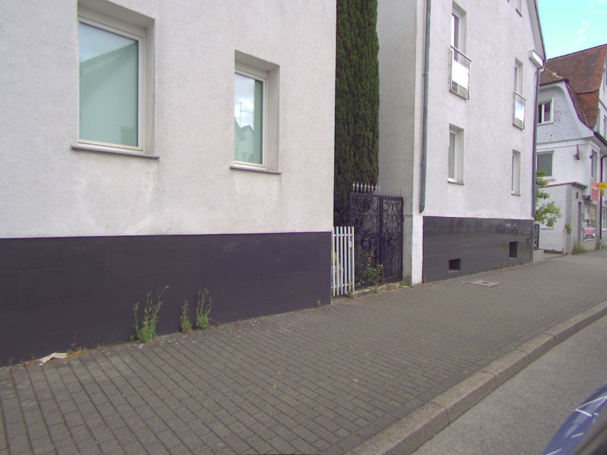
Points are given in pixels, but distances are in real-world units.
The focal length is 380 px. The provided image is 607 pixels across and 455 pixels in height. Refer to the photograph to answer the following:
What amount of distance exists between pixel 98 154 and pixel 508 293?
300 inches

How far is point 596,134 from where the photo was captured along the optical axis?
2046cm

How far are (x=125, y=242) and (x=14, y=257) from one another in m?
0.97

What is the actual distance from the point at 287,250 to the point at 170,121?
2.36 m

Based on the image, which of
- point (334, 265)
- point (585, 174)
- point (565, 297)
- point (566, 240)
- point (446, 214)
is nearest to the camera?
point (334, 265)

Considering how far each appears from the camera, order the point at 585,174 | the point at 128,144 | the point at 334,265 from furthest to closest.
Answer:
the point at 585,174 → the point at 334,265 → the point at 128,144

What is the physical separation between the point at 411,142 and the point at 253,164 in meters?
4.29

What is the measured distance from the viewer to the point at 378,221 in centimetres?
775

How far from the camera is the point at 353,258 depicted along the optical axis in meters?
6.90

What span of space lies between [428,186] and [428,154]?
2.29 ft

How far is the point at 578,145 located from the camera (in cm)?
2110

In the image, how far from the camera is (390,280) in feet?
25.9

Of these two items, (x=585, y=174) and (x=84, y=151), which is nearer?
(x=84, y=151)

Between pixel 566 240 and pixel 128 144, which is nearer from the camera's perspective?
pixel 128 144

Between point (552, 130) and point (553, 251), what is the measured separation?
718 centimetres

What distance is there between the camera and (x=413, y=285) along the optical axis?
8.02m

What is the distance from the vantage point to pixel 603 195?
24.4 metres

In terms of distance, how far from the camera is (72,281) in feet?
11.6

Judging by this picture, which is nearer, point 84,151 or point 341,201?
point 84,151

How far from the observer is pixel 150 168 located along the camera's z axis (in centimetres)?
411

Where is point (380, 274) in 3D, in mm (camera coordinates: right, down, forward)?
(1535, 904, 7666)

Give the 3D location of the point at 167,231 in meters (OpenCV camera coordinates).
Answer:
(-1.56, 0.04, 4.23)

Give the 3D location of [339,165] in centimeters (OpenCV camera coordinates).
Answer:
(72, -119, 758)
